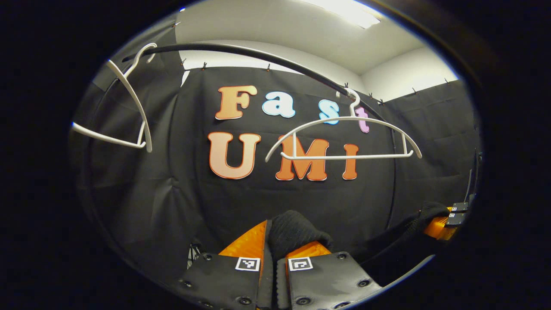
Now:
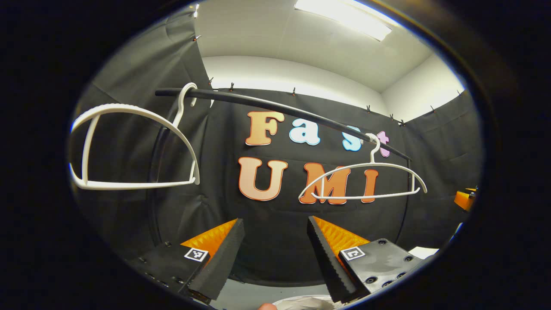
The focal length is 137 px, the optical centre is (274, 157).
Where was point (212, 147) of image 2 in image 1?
[182, 126]
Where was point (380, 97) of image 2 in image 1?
[360, 79]
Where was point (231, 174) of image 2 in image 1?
[201, 152]
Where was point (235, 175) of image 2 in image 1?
[205, 152]
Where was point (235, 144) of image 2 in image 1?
[205, 120]
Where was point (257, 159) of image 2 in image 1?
[227, 134]
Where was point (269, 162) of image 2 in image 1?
[241, 136]
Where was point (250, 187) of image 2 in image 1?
[221, 165]
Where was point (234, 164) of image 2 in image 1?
[204, 141]
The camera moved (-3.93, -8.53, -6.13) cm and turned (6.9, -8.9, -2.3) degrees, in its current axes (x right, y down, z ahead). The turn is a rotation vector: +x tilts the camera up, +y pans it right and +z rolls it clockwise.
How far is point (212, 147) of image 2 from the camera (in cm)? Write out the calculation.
In image 1: (182, 126)
Lens distortion: too large to triangulate
Depth ≈ 91.9 cm
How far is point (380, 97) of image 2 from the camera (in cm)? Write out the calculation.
In image 1: (360, 79)
Lens distortion: too large to triangulate
Depth ≈ 155.1 cm
